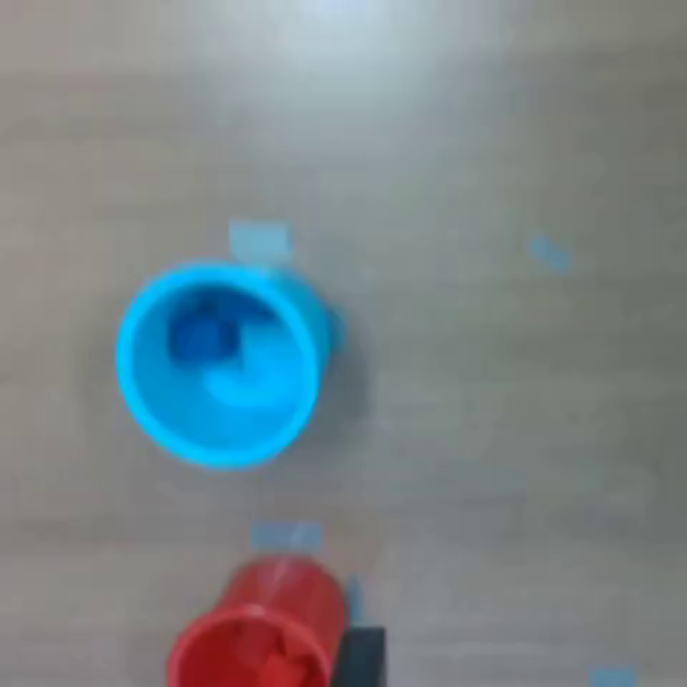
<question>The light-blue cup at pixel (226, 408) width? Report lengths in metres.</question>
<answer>0.101 metres.</answer>
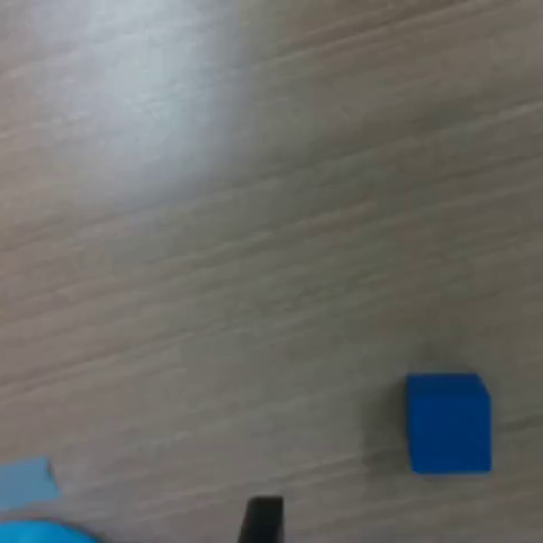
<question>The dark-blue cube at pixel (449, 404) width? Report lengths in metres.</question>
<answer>0.026 metres.</answer>
